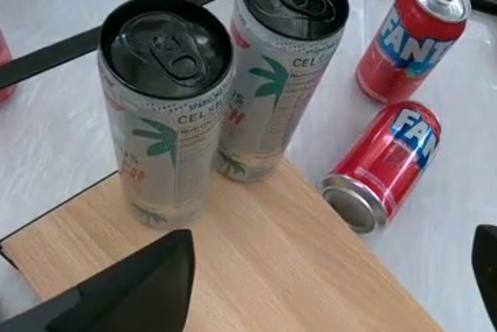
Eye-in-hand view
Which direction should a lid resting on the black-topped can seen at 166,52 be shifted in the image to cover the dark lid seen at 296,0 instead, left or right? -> Right.
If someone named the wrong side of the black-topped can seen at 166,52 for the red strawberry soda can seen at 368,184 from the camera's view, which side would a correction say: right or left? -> Right.
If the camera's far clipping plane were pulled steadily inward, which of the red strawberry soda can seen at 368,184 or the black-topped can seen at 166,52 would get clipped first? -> The red strawberry soda can.
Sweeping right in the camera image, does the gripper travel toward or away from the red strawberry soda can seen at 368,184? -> Toward.
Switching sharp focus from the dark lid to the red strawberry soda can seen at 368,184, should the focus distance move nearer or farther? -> Farther.
